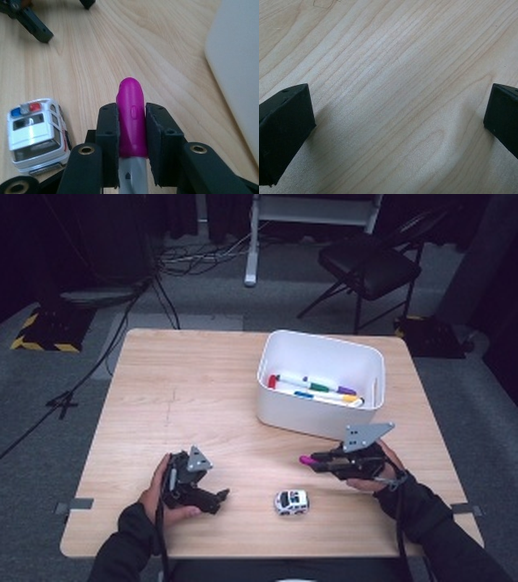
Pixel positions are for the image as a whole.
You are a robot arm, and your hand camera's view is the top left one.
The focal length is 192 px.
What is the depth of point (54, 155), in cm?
13.6
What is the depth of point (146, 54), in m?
0.228
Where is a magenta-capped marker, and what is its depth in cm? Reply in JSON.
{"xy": [132, 118], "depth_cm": 10.0}
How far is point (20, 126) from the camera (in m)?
0.129
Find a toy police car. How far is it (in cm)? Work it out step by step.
Position in the image: (37, 132)
Opposite edges: (27, 102), (46, 169)
Size in the image = sqrt((46 - 27)**2 + (169 - 102)**2) = 70 px
True size ~ 5.0 cm
Distance from the camera = focal length * true size / size in the image = 192 * 5.0 / 70 = 13.7 cm
